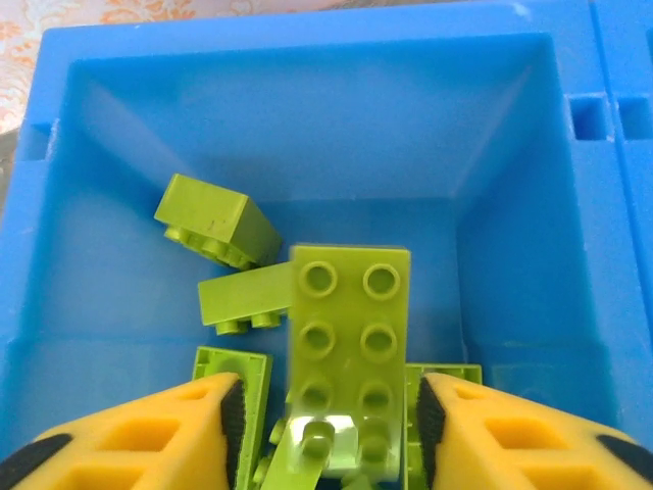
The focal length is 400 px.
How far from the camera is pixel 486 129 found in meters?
0.142

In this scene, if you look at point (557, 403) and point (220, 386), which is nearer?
point (220, 386)

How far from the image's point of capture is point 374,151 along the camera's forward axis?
0.523 ft

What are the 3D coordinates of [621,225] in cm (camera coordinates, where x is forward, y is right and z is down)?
(8.8, 6.5, -0.4)

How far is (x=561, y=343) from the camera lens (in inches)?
4.04

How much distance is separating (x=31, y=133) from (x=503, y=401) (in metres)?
0.133

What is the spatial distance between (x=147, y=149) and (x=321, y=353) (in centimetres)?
10.1

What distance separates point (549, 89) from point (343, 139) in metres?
0.071

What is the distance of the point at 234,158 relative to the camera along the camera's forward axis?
16.2cm

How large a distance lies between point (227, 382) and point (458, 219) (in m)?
0.149

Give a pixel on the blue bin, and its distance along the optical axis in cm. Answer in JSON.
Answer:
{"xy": [306, 102], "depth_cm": 12.9}

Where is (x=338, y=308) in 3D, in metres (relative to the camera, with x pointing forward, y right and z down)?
(0.094, 0.002, 0.016)

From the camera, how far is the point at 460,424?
6.8cm

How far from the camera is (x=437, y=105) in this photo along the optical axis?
130mm

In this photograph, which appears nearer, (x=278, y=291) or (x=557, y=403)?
(x=557, y=403)

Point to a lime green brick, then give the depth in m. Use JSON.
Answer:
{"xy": [347, 327], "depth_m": 0.093}

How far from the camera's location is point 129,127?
0.434 feet

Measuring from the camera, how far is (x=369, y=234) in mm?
205
